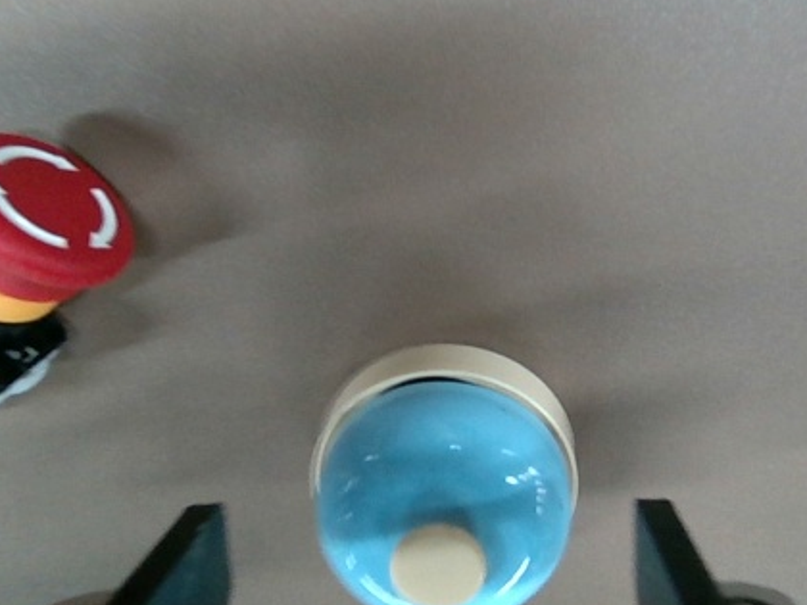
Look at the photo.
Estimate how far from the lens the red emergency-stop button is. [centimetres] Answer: 14.2 centimetres from the camera.
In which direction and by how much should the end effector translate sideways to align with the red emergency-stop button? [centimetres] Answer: 7.7 centimetres left, approximately.
